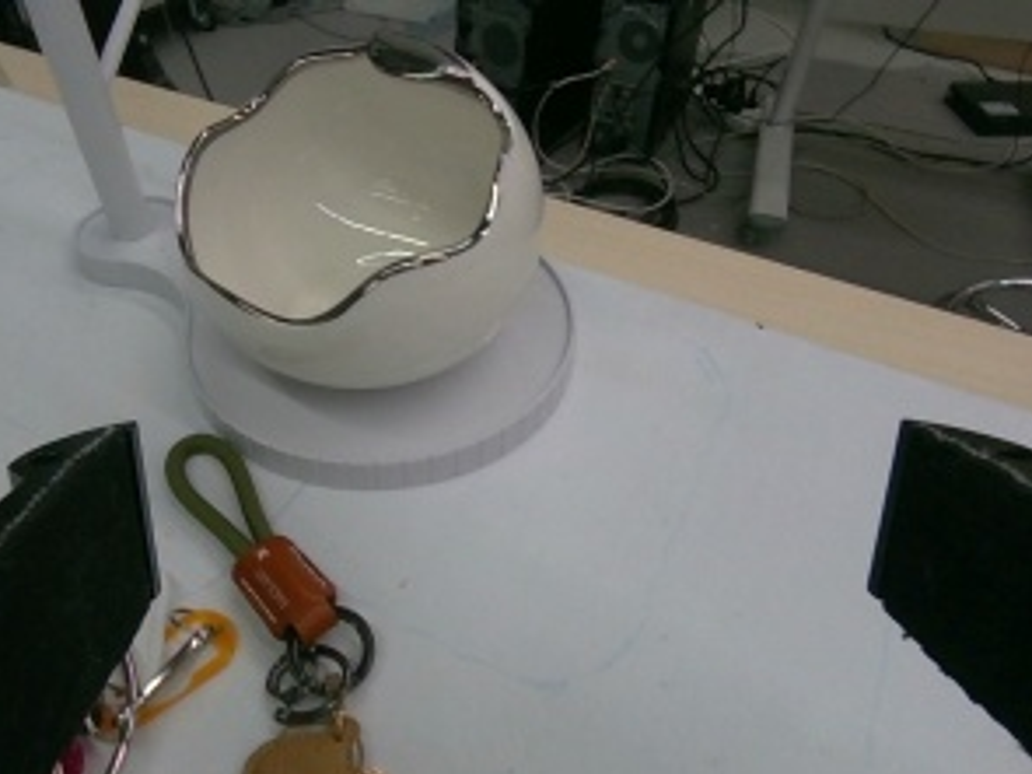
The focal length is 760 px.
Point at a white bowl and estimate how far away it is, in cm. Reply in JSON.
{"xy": [362, 190], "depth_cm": 32.4}
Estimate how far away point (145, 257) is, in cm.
36.2
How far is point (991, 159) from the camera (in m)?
1.653
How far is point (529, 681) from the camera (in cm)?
23.5
